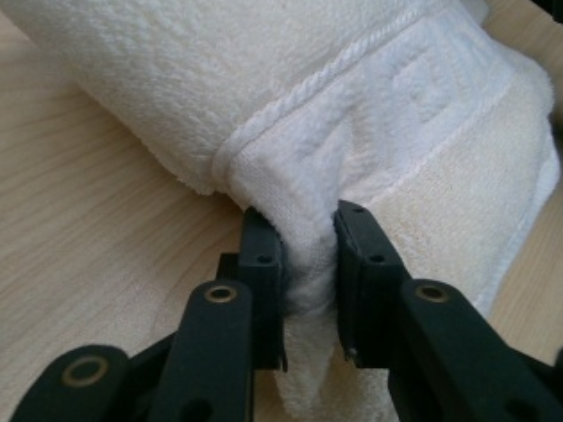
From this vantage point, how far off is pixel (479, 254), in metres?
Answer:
Around 0.124 m
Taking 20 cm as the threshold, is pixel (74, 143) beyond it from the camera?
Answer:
No
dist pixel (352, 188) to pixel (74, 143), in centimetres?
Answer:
Around 9.8 cm
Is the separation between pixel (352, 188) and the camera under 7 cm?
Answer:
No
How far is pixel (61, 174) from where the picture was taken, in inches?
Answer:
Around 5.0 in
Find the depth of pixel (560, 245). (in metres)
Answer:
Around 0.192 m
